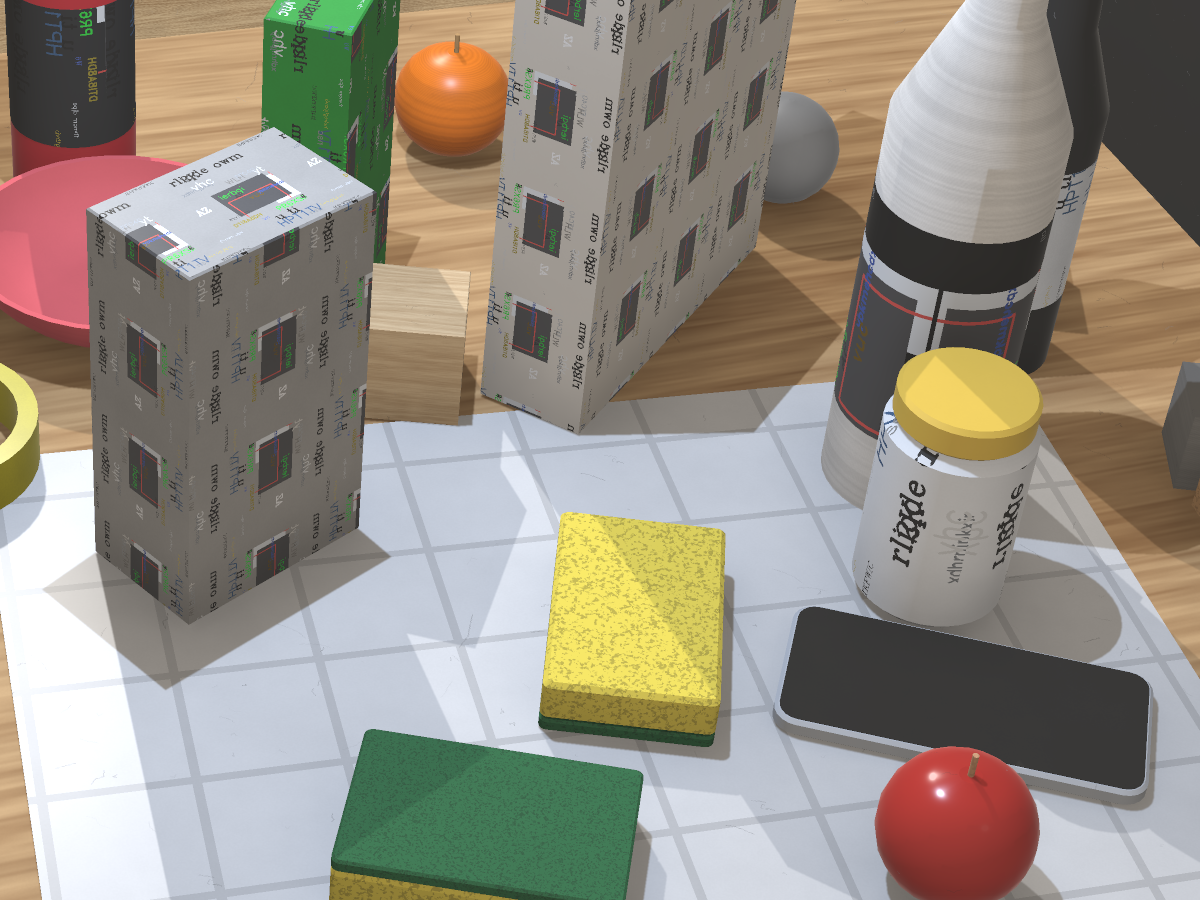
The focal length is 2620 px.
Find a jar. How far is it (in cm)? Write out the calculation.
Position in the image: (948, 487)
Edge pixels: (913, 623), (981, 351)
Apparent size = √((981 - 913)² + (623 - 351)²) = 280 px
Physical size ≈ 11.8 cm
Distance = focal length · physical size / apparent size = 2620 · 11.8 / 280 = 110.4 cm
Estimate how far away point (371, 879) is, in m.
0.94
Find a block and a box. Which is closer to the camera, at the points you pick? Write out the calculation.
Block: pixel (416, 343), depth ≈ 115.2 cm
Box: pixel (228, 368), depth ≈ 99.8 cm
Comparison: 99.8 < 115.2
Closer: box
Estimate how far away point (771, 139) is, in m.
1.27
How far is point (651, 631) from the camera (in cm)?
105.0
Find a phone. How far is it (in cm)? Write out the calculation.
Position in the image: (966, 702)
Edge pixels: (783, 664), (1150, 743)
Apparent size = √((1150 - 783)² + (743 - 664)²) = 375 px
Physical size ≈ 15.0 cm
Distance = focal length · physical size / apparent size = 2620 · 15.0 / 375 = 104.8 cm
